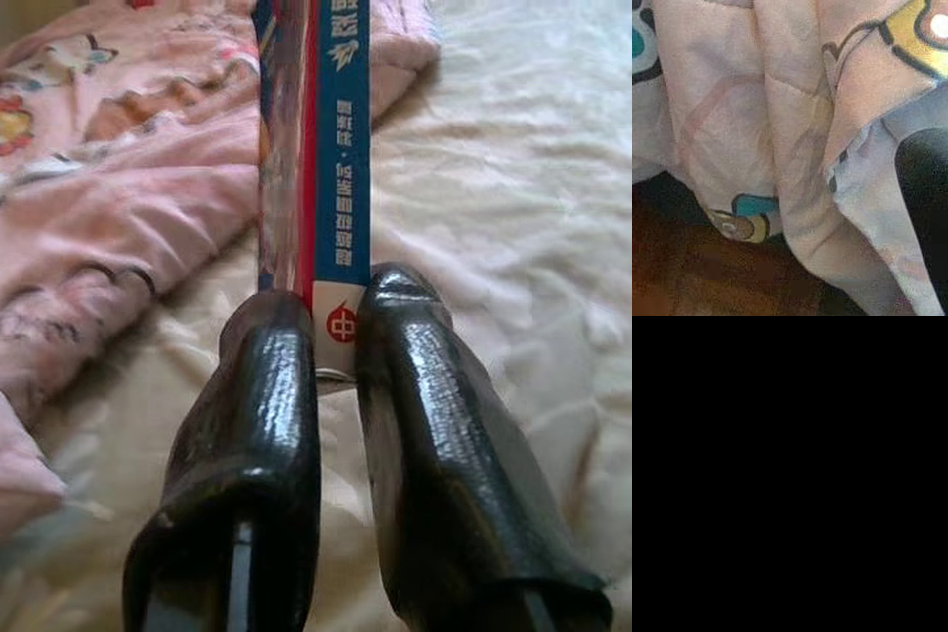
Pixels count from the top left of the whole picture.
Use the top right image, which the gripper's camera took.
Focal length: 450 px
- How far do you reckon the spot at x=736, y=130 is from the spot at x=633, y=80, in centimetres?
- 8.2 cm
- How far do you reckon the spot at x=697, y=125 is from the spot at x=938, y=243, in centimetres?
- 23.4 cm
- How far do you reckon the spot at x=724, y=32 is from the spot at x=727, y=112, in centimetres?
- 5.6 cm
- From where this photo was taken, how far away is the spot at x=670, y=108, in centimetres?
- 29.8 cm
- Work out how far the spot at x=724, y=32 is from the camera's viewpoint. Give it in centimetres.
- 25.9 cm
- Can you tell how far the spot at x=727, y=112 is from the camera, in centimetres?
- 29.2 cm
